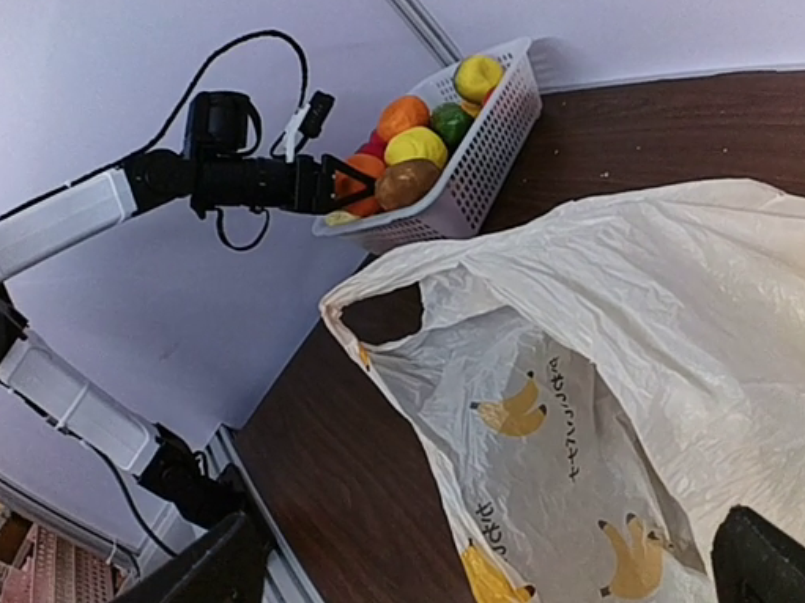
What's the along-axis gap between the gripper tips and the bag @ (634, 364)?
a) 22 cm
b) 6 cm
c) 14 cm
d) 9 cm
d
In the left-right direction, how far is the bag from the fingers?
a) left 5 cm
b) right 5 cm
b
